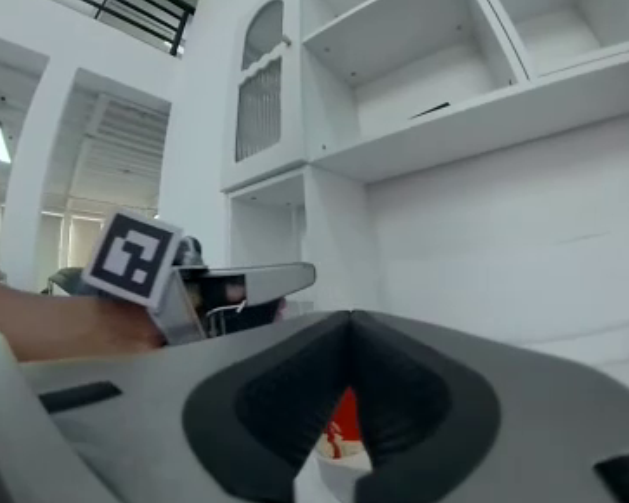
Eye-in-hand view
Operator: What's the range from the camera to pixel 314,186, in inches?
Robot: ~19.2 in.
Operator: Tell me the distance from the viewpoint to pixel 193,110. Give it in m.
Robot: ~1.411 m.
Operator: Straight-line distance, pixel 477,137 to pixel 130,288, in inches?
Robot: ~20.6 in.
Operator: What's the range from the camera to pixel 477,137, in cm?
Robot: ~38.4 cm.
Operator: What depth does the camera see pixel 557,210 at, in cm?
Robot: ~38.1 cm.
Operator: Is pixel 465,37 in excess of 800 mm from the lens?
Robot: No.
